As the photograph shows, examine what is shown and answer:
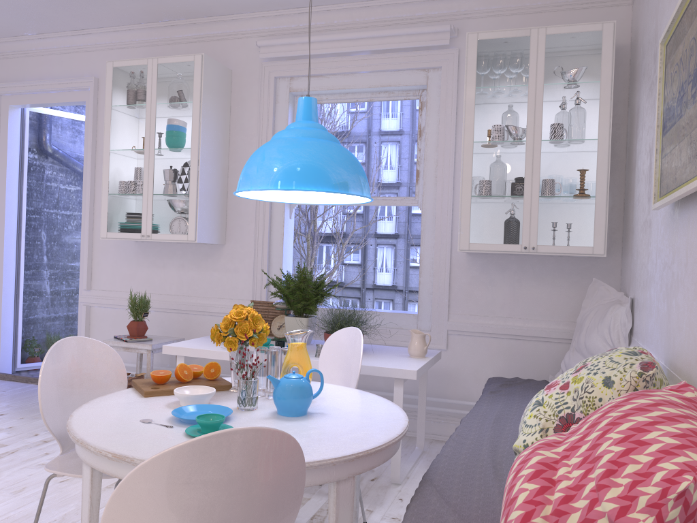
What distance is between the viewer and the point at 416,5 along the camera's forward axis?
160 inches

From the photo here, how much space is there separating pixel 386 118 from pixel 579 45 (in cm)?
139

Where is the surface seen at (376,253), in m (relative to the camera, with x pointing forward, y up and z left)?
(7.65, 0.10, -0.35)

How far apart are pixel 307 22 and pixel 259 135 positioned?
0.87 meters

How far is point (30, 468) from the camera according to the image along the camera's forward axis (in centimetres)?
318

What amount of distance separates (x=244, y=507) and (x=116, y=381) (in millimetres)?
1398

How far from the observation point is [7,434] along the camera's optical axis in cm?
374

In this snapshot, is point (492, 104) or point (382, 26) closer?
point (492, 104)

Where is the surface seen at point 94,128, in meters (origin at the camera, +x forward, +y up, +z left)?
(4.91, 1.08, 2.06)

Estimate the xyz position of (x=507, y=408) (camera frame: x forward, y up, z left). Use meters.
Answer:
(2.88, -0.70, -0.76)

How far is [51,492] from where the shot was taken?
289 centimetres

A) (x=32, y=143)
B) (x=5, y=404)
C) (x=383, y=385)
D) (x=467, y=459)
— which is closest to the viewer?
(x=467, y=459)

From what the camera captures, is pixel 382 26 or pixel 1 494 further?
pixel 382 26

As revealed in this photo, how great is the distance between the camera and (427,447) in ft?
12.4

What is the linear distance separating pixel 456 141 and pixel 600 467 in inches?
119

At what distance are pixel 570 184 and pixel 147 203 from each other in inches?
111

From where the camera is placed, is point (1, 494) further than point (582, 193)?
No

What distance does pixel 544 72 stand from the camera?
3.46 meters

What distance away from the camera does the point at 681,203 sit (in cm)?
206

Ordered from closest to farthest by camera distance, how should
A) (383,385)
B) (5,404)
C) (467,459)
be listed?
1. (467,459)
2. (383,385)
3. (5,404)

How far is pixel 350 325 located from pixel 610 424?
2124 millimetres

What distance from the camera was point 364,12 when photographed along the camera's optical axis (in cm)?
419

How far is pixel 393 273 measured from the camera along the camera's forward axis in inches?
298
